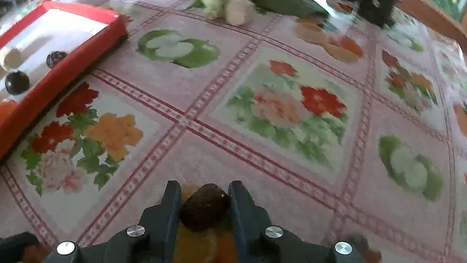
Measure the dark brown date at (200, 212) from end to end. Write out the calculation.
Actual size ≈ 2.8 cm
Edge pixels: (185, 227), (224, 191)
Size in the image = √((224 - 185)² + (227 - 191)²) = 53 px
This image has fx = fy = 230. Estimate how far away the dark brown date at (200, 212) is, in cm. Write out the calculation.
Depth = focal length · actual size / size in the image = 230 · 2.8 / 53 = 12.2 cm
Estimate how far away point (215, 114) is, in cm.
16.2
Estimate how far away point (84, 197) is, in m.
0.13
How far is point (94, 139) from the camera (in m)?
0.15
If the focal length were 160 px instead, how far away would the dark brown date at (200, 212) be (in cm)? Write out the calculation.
Depth = focal length · actual size / size in the image = 160 · 2.8 / 53 = 8.5 cm
